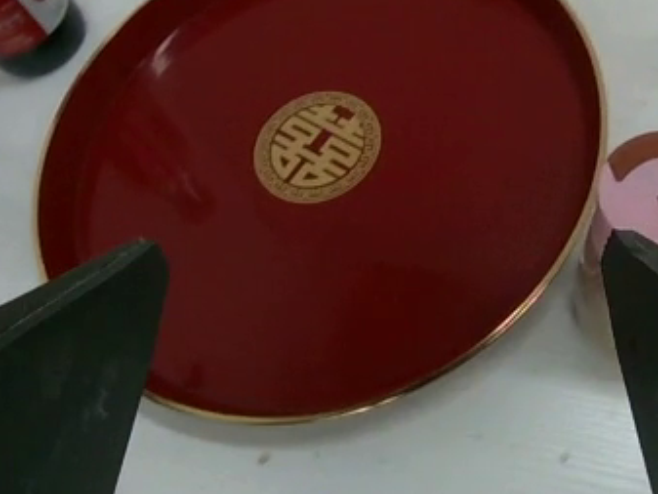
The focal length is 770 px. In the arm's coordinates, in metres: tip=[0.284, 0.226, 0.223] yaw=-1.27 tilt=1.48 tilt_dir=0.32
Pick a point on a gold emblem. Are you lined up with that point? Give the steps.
Gold emblem: pixel (319, 141)
Spot straight below the gripper: (501, 477)
Gap right in the picture ≈ -0.083 m
Gap up in the picture ≈ 0.173 m
Picture right, in the arm's axes = (cos(yaw), sin(yaw)) = (cos(-1.27), sin(-1.27)) = (0.296, -0.955)
Picture up, in the arm's axes = (-sin(yaw), cos(yaw)) = (0.955, 0.296)
Move = gap right · picture right + gap up · picture up = -0.083 · (0.296, -0.955) + 0.173 · (0.955, 0.296) = (0.141, 0.130) m
New position = tip + move = (0.284, 0.226) + (0.141, 0.130) = (0.425, 0.356) m
Length of the move = √(0.141² + 0.130²) = 0.192 m
Lined up (within 0.02 m)? 0.192 ≥ 0.02, so no
